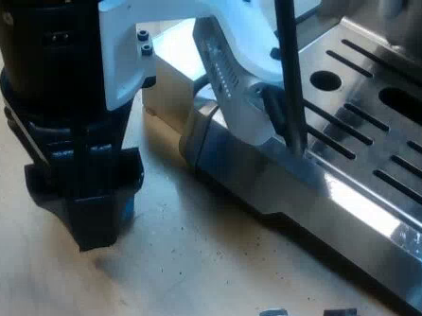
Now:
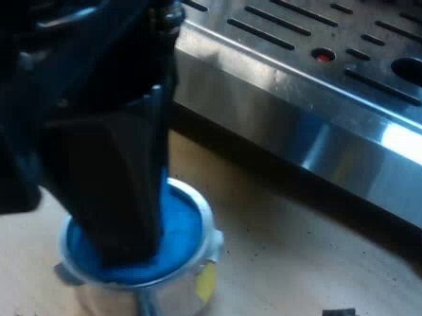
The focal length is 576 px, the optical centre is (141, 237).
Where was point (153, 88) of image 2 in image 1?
moved
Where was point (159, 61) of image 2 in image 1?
moved
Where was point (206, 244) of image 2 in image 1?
out of view
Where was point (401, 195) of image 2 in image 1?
out of view
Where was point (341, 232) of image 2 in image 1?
out of view
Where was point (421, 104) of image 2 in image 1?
out of view
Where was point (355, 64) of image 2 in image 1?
out of view
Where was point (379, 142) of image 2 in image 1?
out of view
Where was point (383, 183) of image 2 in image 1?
out of view
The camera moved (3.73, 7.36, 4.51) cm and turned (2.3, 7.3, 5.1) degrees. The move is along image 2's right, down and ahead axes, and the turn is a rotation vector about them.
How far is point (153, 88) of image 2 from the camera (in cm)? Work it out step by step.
Same point in image 1: it moved, so can't triangulate
Depth ≈ 14.4 cm
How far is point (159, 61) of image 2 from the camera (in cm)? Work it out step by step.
Same point in image 1: it moved, so can't triangulate
Depth ≈ 14.9 cm
